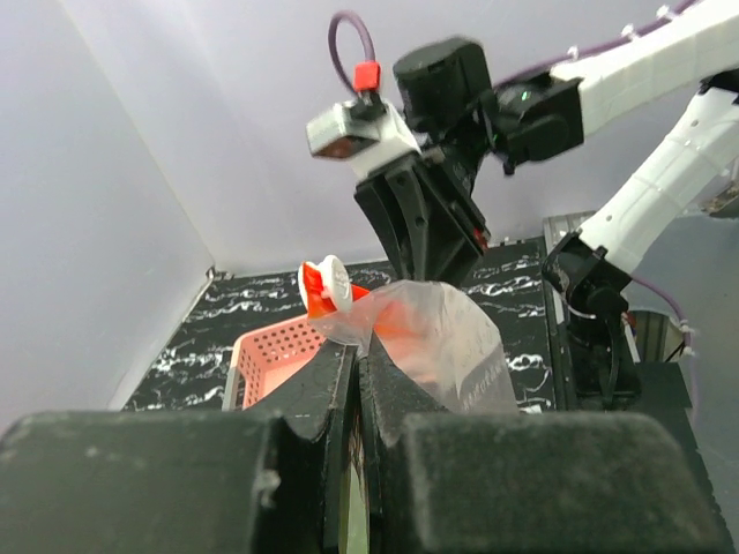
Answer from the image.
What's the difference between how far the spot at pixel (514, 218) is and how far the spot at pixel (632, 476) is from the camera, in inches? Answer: 31.7
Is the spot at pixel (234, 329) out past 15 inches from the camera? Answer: Yes.
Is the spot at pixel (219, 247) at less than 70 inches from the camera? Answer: Yes.
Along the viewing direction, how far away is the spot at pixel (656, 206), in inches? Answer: 18.5
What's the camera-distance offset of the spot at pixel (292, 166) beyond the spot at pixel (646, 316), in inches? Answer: 10.6
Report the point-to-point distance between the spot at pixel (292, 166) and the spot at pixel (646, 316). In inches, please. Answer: 25.1
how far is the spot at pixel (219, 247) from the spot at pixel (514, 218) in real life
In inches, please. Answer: 25.8
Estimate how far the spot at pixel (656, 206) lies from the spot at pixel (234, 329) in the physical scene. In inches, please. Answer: 27.5
